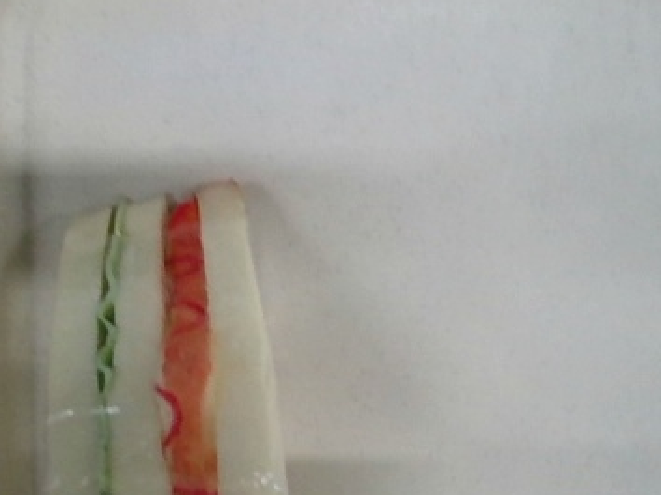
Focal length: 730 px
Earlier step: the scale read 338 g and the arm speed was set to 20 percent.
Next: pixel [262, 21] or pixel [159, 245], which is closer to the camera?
Pixel [159, 245]
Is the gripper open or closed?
I can't tell, because no part of the gripper is visible in the photo.
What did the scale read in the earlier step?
The scale read 338 g.
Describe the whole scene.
A sandwich-like item with pale layers, a thin wavy green filling and a red-orange filling sits at the lower left, and shiny spots on it suggest clear wrapping. The rest of the view is a plain, pale surface with soft shadows. The image is slightly blurry.
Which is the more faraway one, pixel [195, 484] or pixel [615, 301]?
Pixel [615, 301]
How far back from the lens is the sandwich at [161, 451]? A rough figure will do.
0.14 metres
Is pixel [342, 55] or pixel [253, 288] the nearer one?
Pixel [253, 288]
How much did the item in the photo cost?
Can't tell from the photo.
